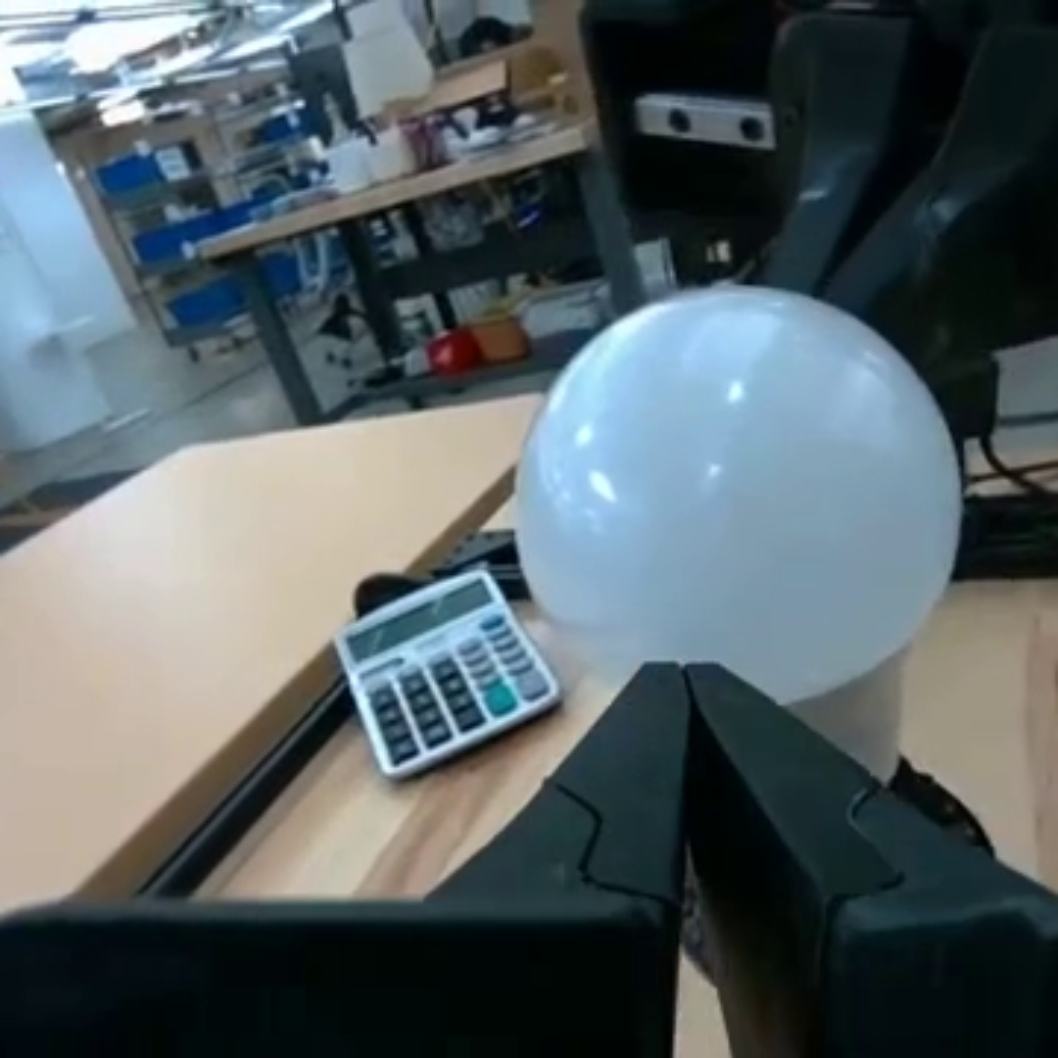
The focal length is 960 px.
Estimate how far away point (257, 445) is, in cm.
143.6
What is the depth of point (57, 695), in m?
0.82
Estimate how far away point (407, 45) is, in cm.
279.3
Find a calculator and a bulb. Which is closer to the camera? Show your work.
Calculator: at (448, 671), depth ~ 62.8 cm
Bulb: at (742, 471), depth ~ 12.2 cm
Comparison: 12.2 < 62.8
Answer: bulb
